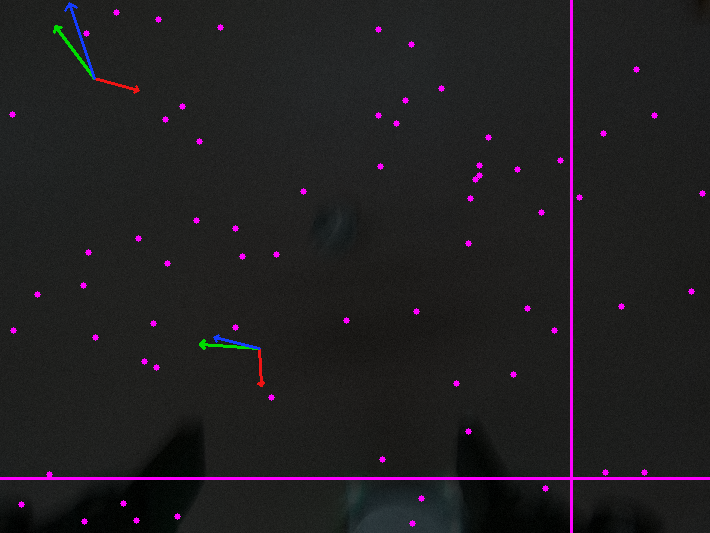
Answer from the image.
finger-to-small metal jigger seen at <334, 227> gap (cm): 30.4
